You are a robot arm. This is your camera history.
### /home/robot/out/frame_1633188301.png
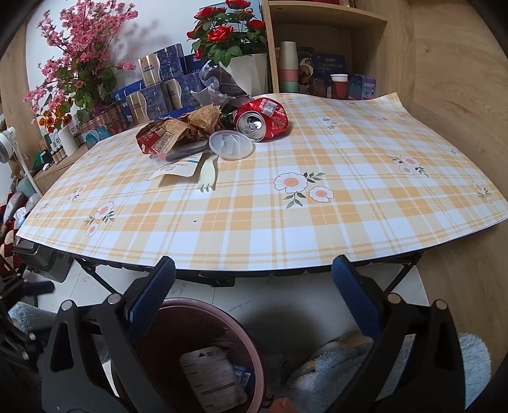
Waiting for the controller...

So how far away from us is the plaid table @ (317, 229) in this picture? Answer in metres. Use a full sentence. The plaid table @ (317, 229) sits 0.167 meters from the camera.
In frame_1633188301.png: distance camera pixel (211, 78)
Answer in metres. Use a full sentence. Seen from the camera, pixel (211, 78) lies at a depth of 0.302 meters.
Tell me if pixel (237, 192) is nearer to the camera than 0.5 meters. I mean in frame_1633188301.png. yes
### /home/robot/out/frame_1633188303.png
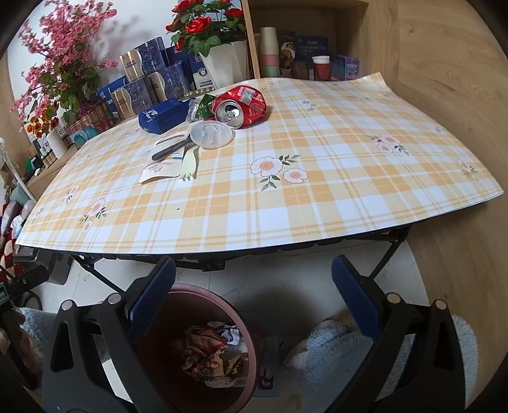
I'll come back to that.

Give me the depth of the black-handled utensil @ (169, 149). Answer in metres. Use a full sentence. The scene depth at the black-handled utensil @ (169, 149) is 0.269 meters.
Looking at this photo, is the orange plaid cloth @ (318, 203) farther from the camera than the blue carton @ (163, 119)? no
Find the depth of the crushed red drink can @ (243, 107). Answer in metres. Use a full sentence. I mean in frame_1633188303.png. The distance from the camera to the crushed red drink can @ (243, 107) is 0.290 meters.
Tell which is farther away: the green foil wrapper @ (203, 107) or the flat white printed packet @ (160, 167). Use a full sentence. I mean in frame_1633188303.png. Comparing how far the green foil wrapper @ (203, 107) and the flat white printed packet @ (160, 167) are from the camera, the farther is the green foil wrapper.
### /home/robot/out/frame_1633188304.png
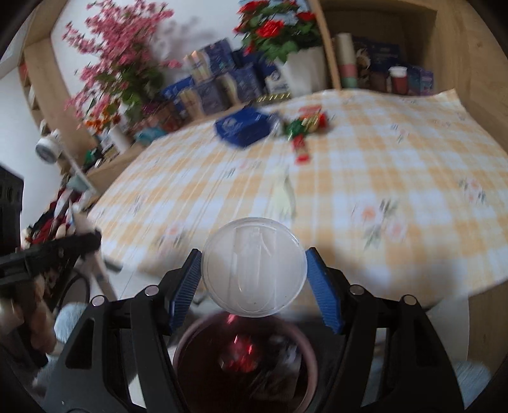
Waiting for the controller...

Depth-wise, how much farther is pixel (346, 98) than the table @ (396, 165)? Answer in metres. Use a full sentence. Pixel (346, 98) sits deeper in the scene than the table @ (396, 165), by 0.232 meters.
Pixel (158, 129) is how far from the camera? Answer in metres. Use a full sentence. The distance from the camera to pixel (158, 129) is 0.775 meters.
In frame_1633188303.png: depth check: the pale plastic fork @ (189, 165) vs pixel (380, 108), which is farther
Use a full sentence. Measured from the camera, the farther of the pale plastic fork @ (189, 165) and pixel (380, 108) is pixel (380, 108).
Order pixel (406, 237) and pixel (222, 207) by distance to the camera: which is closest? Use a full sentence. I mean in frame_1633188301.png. Weighing pixel (406, 237) against pixel (222, 207) for camera distance, the nearer is pixel (406, 237).
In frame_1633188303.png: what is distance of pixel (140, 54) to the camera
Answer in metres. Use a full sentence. Pixel (140, 54) is at a depth of 0.559 meters.
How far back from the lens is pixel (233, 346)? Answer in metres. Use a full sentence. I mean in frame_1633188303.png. The range from the camera to pixel (233, 346) is 0.334 meters.
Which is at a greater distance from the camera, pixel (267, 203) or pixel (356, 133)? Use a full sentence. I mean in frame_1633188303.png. Measured from the camera, the farther of pixel (267, 203) and pixel (356, 133) is pixel (356, 133).
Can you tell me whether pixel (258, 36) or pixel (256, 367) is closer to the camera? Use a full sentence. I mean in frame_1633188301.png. In the comparison between pixel (258, 36) and pixel (256, 367), the closer to the camera is pixel (256, 367).
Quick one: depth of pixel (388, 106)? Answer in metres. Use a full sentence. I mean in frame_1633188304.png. From the lens, pixel (388, 106) is about 0.373 meters away.
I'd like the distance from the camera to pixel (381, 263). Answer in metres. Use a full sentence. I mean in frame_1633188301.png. In camera coordinates, pixel (381, 263) has a depth of 0.137 meters.
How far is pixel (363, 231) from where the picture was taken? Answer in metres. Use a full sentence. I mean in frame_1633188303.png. Looking through the camera, pixel (363, 231) is about 0.153 meters away.
